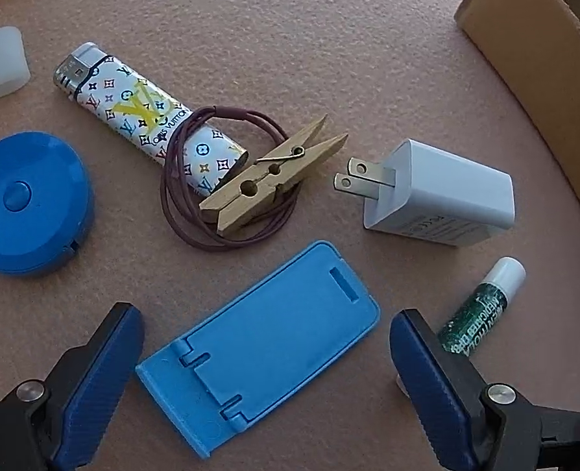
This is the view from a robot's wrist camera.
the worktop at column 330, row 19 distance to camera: 184 mm.
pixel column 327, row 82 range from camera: 171 mm.
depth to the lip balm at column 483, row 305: 145 mm.
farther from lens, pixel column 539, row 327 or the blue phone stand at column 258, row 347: Pixel column 539, row 327.
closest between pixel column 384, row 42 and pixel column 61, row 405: Pixel column 61, row 405.
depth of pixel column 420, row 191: 125 mm.
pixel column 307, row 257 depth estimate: 141 mm.
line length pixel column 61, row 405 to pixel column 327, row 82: 160 mm.
